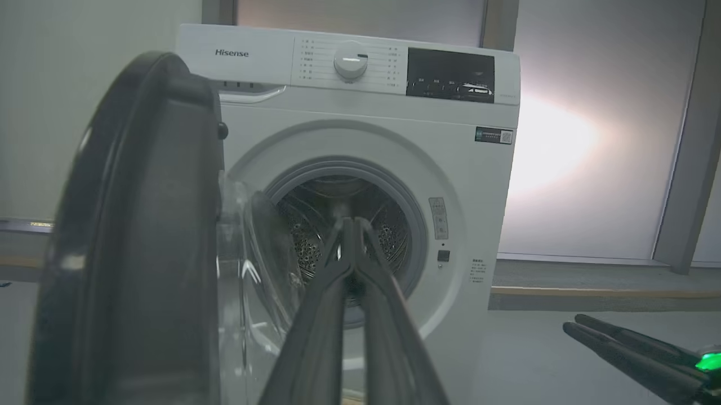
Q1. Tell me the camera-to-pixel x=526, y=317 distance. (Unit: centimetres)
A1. 122.0

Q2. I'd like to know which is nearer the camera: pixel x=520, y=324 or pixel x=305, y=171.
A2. pixel x=305, y=171

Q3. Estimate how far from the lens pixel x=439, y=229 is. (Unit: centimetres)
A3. 52.8

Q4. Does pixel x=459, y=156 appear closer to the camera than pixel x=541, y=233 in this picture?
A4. Yes

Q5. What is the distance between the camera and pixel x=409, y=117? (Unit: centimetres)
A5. 48.0

